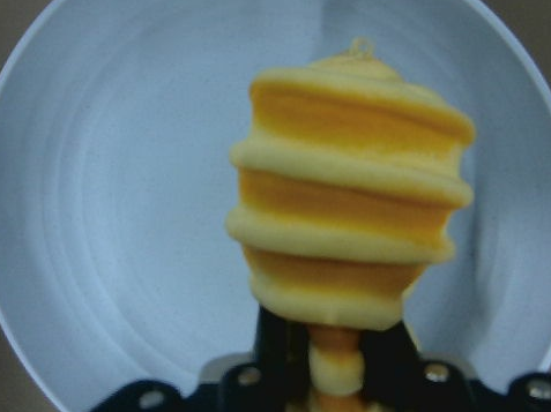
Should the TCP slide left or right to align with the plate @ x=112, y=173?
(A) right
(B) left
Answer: (B)
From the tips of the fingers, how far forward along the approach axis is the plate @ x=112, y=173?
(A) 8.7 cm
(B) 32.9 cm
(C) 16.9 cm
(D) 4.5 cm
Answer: (D)
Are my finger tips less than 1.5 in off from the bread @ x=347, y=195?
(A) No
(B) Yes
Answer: (A)
